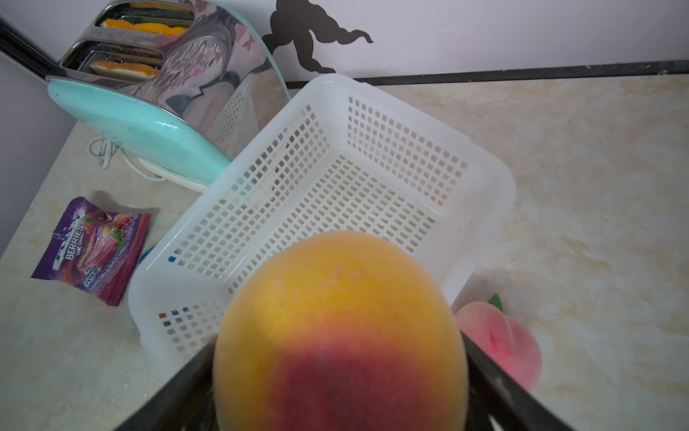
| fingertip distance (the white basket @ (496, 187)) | 8.6in |
